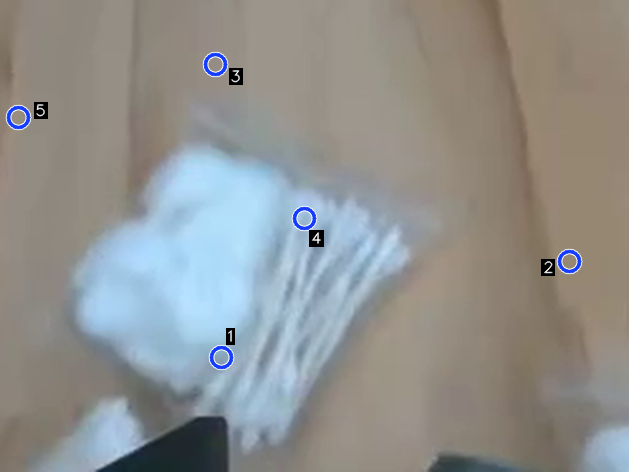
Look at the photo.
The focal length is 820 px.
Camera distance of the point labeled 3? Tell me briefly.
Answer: Roughly 312 mm from the viewpoint.
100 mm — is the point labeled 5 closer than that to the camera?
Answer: no
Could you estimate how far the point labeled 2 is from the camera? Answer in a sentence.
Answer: It's roughly 252 mm from the lens.
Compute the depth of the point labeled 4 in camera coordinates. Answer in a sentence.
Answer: It's 256 mm away.
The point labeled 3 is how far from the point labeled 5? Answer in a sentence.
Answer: It's about 74 mm.
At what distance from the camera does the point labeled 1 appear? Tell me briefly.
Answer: Depth: 232 mm.
